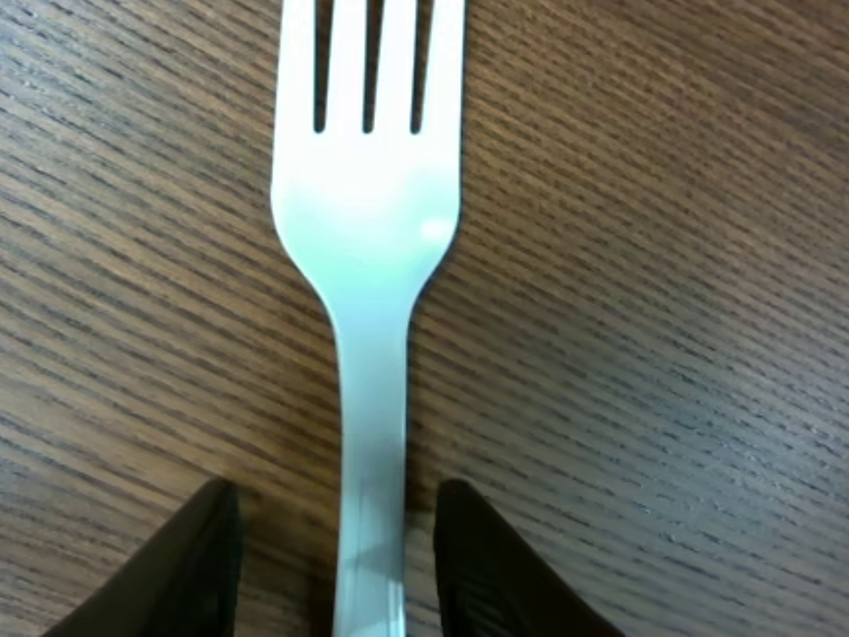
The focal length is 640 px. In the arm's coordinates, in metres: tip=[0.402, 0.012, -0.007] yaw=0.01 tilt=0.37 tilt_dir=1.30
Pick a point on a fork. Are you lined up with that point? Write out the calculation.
Fork: at (367, 185)
Going straight down, the gripper lands at: (334, 496)
Offset right in the image ~ 0.004 m
Offset up in the image ~ 0.048 m
Image right, in the arm's axes = (cos(yaw), sin(yaw)) = (cos(0.01), sin(0.01)) = (1.000, 0.010)
Image up, in the arm's axes = (-sin(yaw), cos(yaw)) = (-0.010, 1.000)
Move = offset right * image right + offset up * image up = 0.004 * (1.000, 0.010) + 0.048 * (-0.010, 1.000) = (0.004, 0.048) m
Target = tip + move = (0.402, 0.012) + (0.004, 0.048) = (0.406, 0.060) m
Length of the move = sqrt(0.004**2 + 0.048**2) = 0.048 m
Lined up (within 0.02 m)? 0.048 >= 0.02, so no
